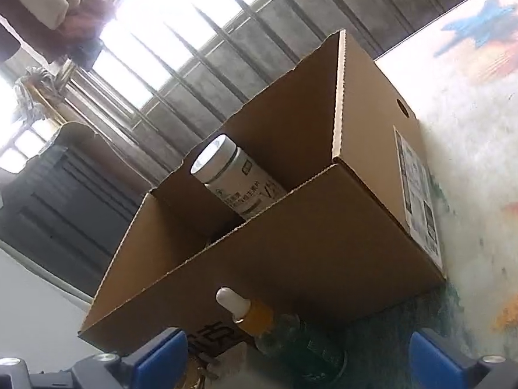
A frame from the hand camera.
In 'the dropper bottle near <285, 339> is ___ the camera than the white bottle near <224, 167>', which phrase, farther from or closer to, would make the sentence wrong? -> Farther from.
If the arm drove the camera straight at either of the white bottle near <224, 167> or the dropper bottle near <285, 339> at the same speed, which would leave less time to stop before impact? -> The dropper bottle.
